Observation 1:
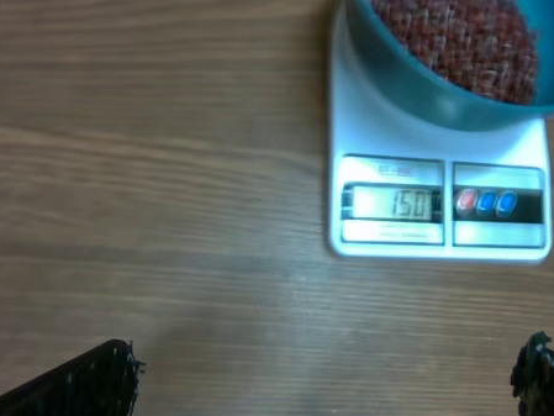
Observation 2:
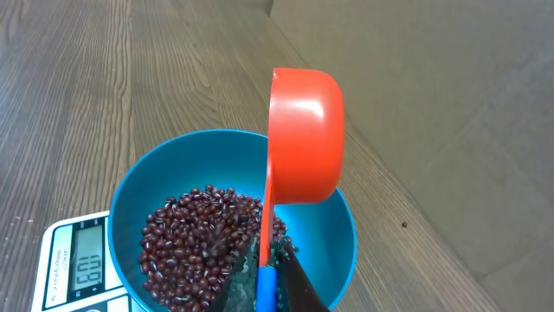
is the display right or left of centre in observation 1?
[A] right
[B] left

[A] right

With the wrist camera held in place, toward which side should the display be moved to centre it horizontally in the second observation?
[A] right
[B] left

[A] right

